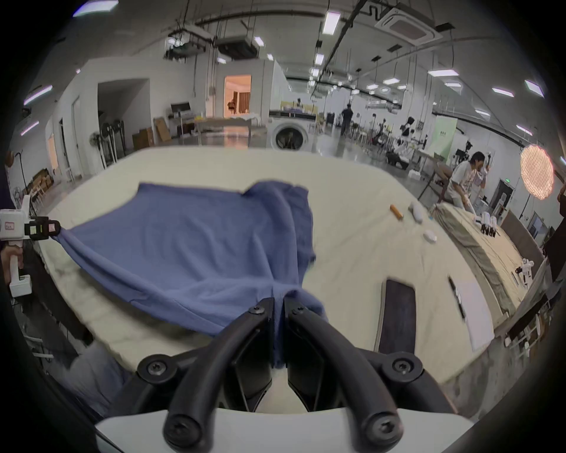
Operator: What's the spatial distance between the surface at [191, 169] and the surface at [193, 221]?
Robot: roughly 1.4 ft
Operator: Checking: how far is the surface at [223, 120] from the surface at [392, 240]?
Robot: ~7.0 ft
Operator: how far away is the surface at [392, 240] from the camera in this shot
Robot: Around 1.3 ft.
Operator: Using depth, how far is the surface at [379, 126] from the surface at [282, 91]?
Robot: Roughly 15.4 ft in a straight line.
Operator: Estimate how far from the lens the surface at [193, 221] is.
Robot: Somewhere near 1.2 ft.
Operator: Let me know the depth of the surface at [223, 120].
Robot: Approximately 5.5 ft.
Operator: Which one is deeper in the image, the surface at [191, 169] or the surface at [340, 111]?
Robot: The surface at [340, 111] lies farther out.
